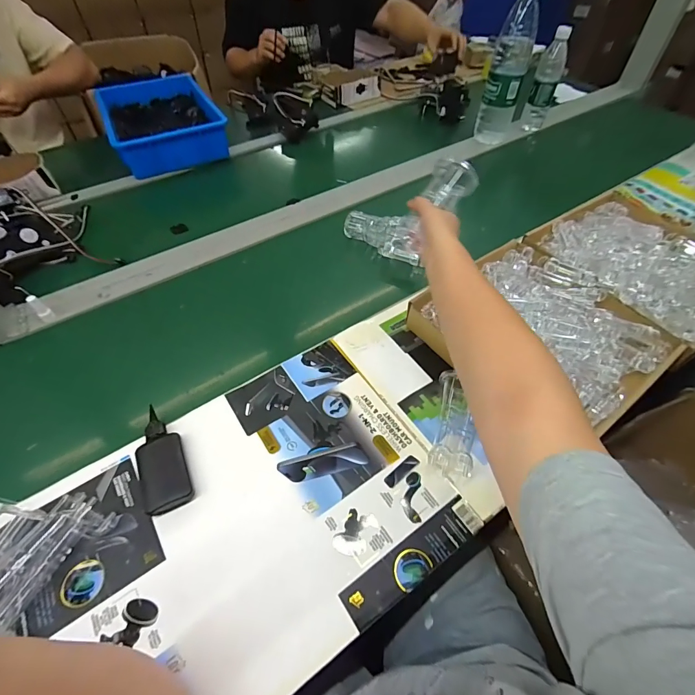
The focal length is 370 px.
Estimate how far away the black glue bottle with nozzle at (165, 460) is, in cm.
47.0
